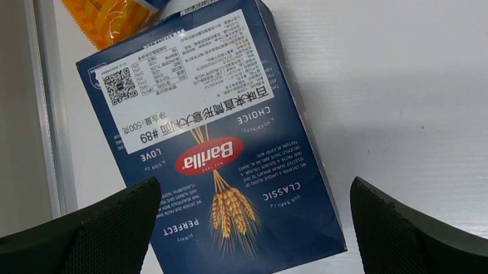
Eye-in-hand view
(1) The gripper needs to line up with the box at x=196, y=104; what side-to-side move does that take? (Unit: cm)
Solution: Left: 4.3 cm.
(2) Distance from the jaw tips to the box along the approach axis? (Unit: cm)
Solution: 8.4 cm.
